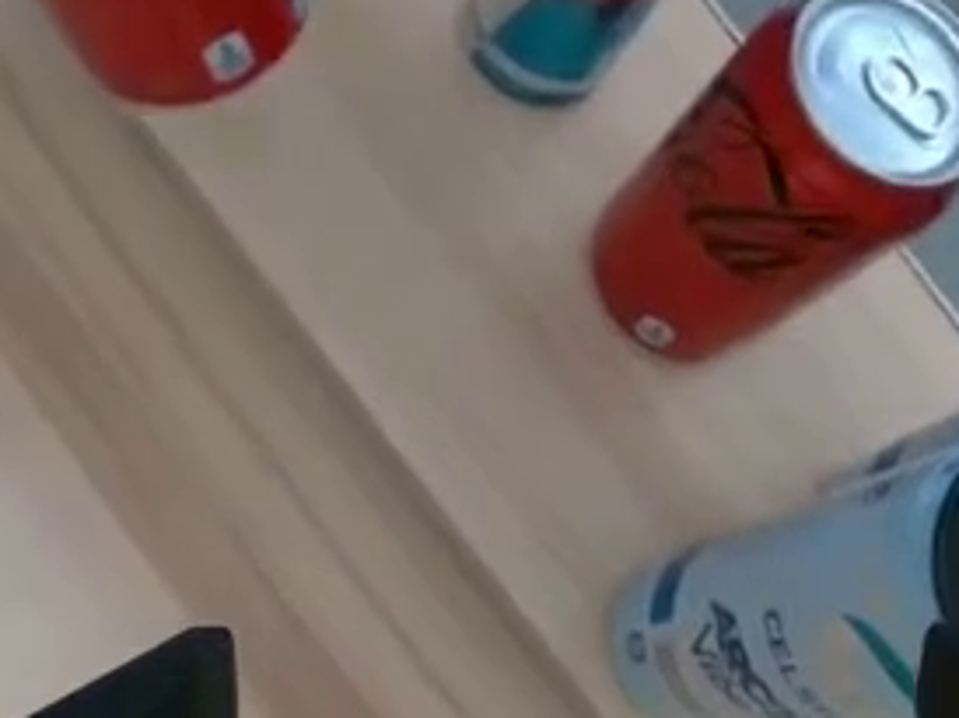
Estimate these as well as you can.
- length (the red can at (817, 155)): 125 mm.
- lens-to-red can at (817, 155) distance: 260 mm.
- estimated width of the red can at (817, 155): 58 mm.
